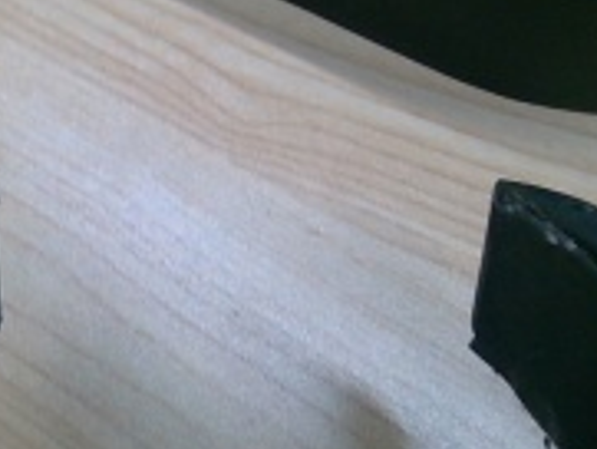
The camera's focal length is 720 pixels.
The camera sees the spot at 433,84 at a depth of 16.5 cm.
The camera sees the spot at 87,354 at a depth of 11.8 cm.
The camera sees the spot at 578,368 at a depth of 8.3 cm.
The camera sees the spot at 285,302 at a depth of 13.0 cm.
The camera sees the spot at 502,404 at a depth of 12.9 cm.
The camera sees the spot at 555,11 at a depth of 14.6 cm.
